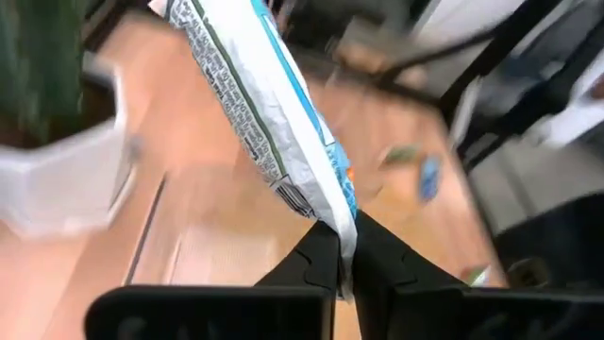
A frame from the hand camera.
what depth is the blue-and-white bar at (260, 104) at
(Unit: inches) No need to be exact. About 4 in from the camera.
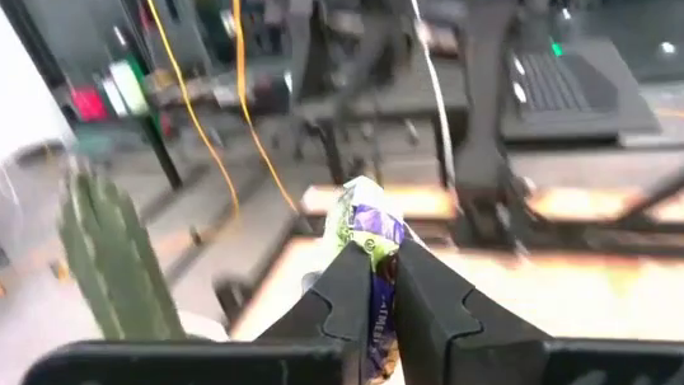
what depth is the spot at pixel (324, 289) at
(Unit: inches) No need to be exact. About 3 in from the camera.
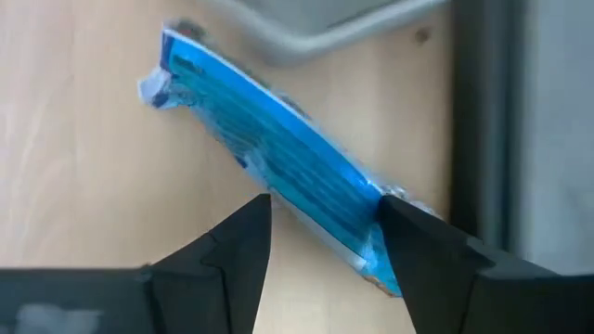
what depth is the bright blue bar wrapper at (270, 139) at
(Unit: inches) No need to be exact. About 4 in from the camera.
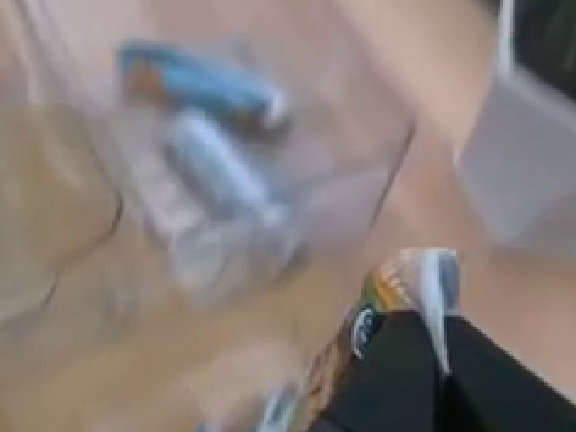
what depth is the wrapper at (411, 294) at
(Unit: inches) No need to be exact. About 4 in from the camera.
